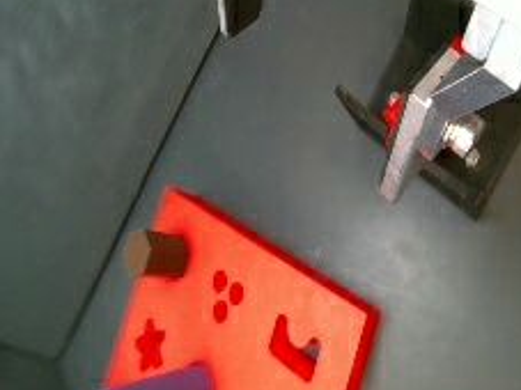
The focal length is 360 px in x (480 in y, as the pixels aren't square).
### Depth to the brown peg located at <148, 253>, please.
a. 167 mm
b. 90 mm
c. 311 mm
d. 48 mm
c.

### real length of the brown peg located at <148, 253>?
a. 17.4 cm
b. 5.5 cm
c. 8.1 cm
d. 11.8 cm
b.

